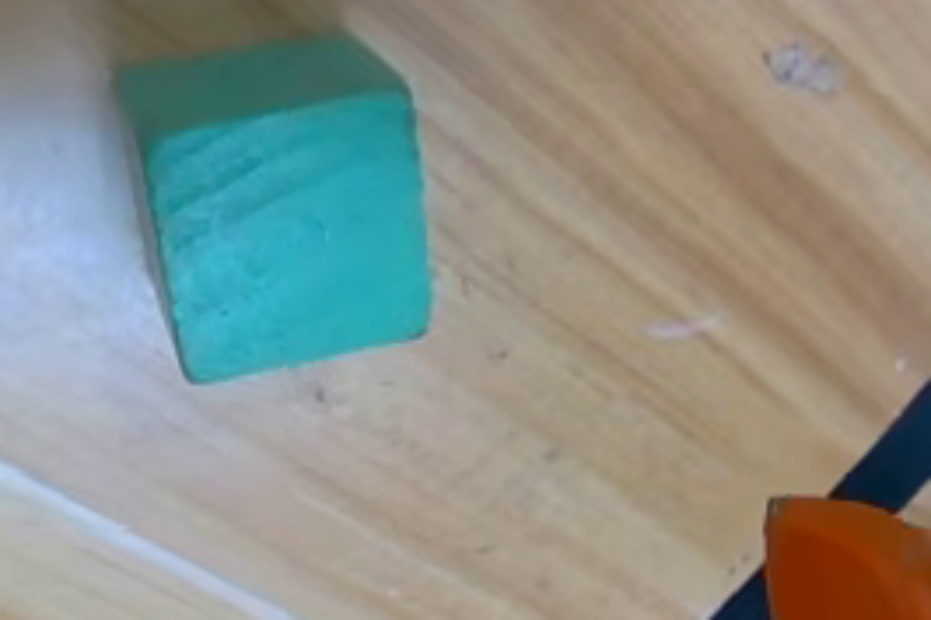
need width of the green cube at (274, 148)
The green cube at (274, 148): about 3.9 centimetres.
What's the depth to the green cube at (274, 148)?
The green cube at (274, 148) sits about 19.9 centimetres away.
